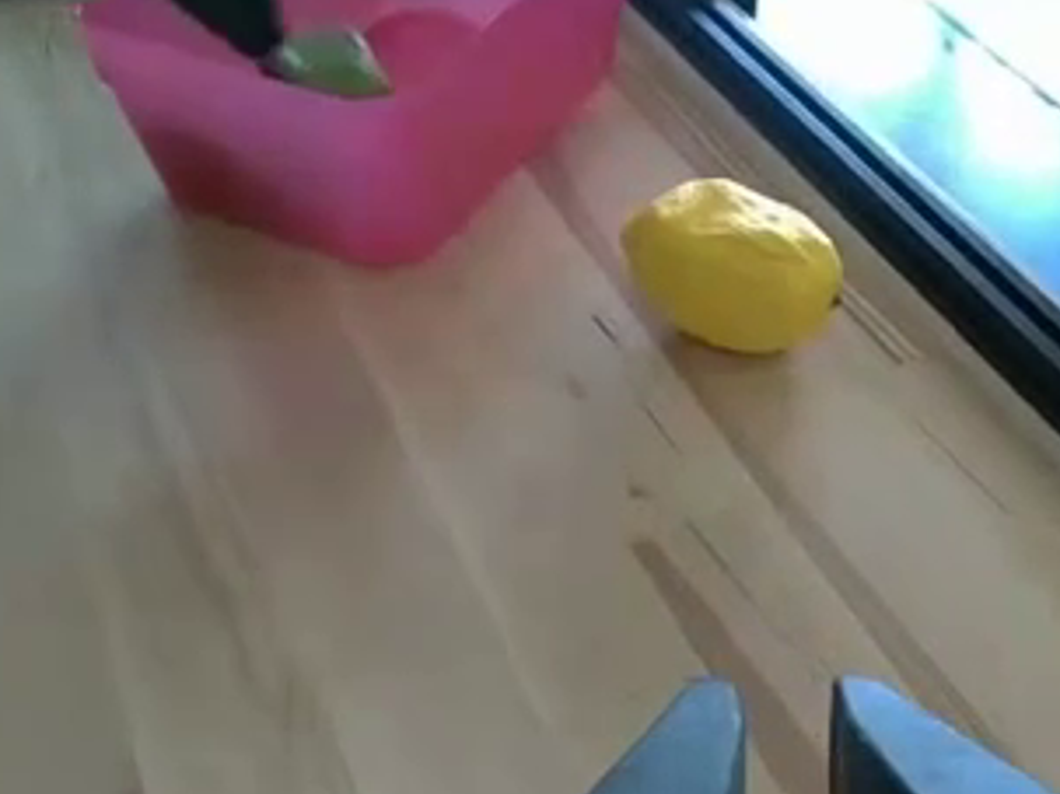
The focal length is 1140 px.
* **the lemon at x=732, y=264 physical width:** 48 mm.
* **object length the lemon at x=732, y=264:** 68 mm.
